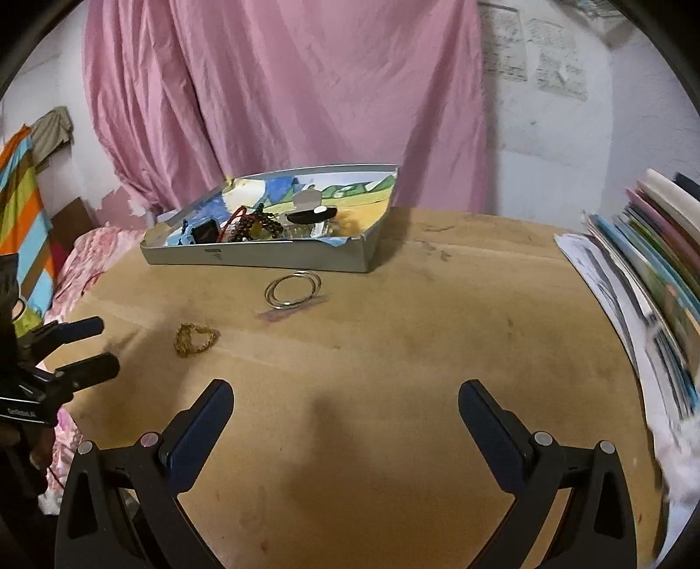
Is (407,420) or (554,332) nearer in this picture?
(407,420)

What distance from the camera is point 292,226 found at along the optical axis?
25.8 cm

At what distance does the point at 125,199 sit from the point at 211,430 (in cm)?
213.1

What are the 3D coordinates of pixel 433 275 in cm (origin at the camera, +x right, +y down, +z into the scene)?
(7.7, -2.6, 22.6)

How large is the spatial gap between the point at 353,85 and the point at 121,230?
1.78 meters

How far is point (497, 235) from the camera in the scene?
0.863 ft

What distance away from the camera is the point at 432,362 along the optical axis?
164 millimetres

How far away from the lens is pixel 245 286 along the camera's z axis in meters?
0.25

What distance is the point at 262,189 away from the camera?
1.486 feet

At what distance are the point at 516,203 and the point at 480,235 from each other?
0.70m

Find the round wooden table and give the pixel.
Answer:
(393, 350)

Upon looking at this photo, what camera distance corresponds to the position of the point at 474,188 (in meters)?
0.69

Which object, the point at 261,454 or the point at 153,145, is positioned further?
the point at 153,145

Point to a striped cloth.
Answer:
(26,210)

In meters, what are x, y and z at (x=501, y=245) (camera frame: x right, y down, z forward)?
(0.166, -0.064, 0.248)

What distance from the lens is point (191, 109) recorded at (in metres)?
0.64

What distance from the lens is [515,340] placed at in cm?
16.4

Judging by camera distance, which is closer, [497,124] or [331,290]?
[331,290]

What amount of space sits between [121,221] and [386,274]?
87.59 inches
